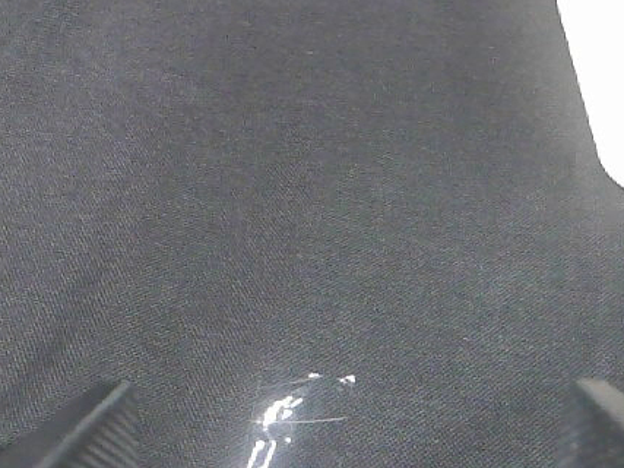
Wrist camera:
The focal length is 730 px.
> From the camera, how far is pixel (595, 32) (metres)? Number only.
0.499
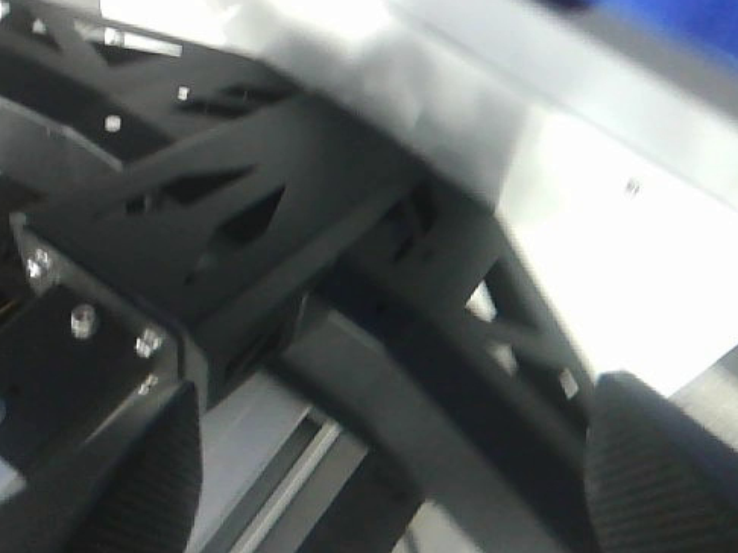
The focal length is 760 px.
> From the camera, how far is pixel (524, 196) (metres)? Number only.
0.460
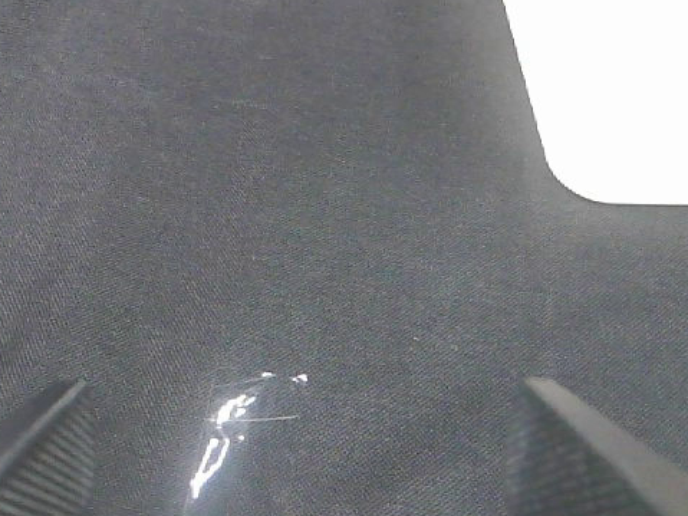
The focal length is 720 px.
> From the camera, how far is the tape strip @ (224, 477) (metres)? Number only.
0.334
